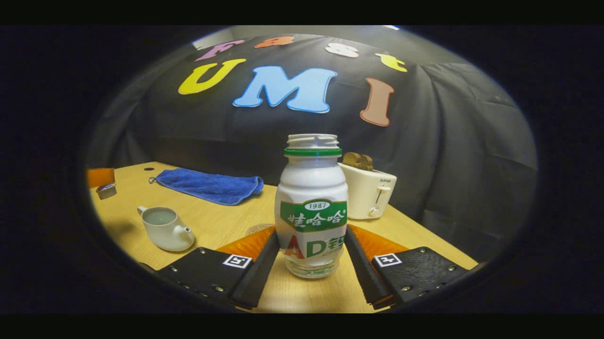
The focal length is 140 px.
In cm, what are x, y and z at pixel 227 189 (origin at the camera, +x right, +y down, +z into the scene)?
(-21.7, 2.9, 37.5)

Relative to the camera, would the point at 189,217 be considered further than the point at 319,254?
Yes

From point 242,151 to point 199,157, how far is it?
22.3 centimetres

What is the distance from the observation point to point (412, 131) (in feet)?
1.551

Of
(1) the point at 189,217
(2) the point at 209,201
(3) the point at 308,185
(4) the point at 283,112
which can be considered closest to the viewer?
(3) the point at 308,185

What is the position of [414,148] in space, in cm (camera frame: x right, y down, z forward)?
(53.8, -17.9, 49.7)

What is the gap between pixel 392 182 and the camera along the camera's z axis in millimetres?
346

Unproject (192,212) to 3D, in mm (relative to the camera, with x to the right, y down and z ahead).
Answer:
(-254, 82, 243)

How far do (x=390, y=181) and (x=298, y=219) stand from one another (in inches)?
13.73

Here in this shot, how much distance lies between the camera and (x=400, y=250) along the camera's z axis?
0.246 ft

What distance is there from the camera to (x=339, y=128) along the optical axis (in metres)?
0.490

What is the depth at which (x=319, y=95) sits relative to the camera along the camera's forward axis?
1.421 ft

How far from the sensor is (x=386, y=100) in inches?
17.17

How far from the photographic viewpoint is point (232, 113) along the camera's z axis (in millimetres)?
432

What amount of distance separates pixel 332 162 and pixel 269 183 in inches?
18.80

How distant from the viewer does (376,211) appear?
362mm

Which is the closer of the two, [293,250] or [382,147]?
[293,250]

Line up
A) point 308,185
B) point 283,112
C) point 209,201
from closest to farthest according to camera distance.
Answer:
point 308,185, point 209,201, point 283,112

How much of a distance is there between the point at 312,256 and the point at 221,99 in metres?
0.626

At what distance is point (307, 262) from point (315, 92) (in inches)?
21.97

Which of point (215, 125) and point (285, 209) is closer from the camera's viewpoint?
point (285, 209)

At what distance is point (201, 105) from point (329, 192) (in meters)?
0.654

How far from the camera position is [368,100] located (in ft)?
1.445
